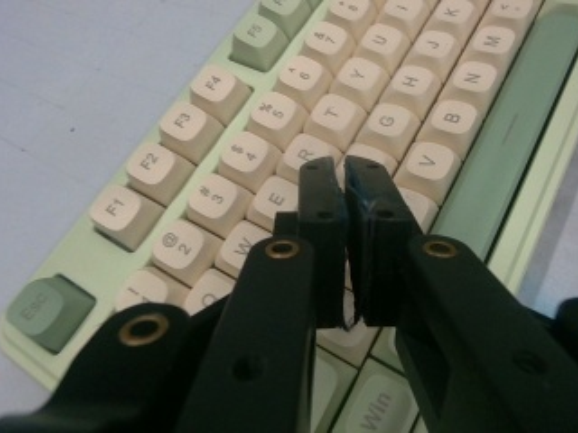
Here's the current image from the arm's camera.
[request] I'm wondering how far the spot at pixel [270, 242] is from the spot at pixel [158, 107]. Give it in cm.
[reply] roughly 15.3 cm
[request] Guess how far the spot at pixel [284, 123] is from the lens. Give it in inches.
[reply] roughly 5.4 in
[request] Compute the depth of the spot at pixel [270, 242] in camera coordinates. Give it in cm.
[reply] roughly 8.2 cm
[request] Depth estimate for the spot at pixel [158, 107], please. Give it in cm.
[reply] roughly 20.7 cm
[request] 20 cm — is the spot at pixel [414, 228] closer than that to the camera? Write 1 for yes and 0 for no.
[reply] 1
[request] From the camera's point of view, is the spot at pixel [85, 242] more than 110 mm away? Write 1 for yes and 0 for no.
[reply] 1
